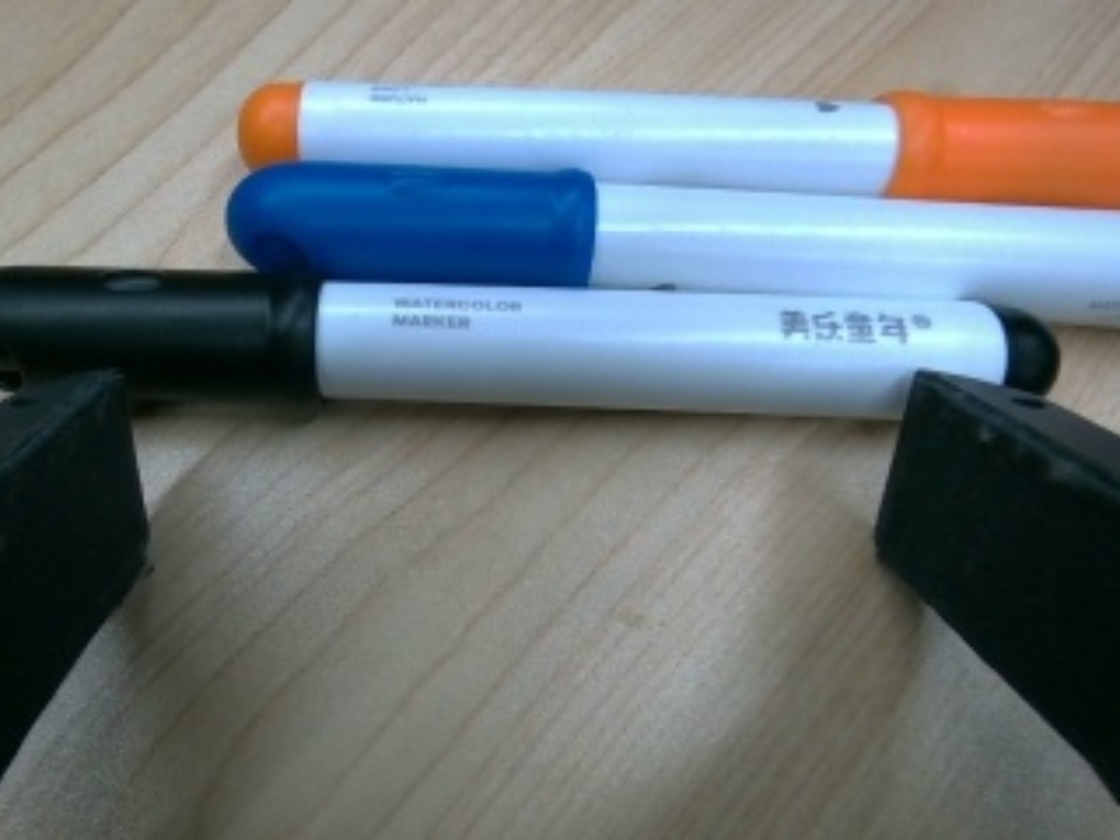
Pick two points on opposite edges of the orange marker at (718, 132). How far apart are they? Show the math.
True size ≈ 1.2 cm
Endpoints: (716, 187), (720, 99)
Size in the image = √((720 − 716)² + (187 − 99)²) = 88 px
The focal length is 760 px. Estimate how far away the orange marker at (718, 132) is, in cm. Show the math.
Distance from the camera = focal length × true size / size in the image = 760 × 1.2 / 88 = 10.4 cm
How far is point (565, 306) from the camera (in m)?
0.09
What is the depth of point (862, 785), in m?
0.09
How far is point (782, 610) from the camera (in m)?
0.09
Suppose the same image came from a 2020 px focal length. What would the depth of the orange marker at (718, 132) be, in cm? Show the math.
Distance from the camera = focal length × true size / size in the image = 2020 × 1.2 / 88 = 27.5 cm
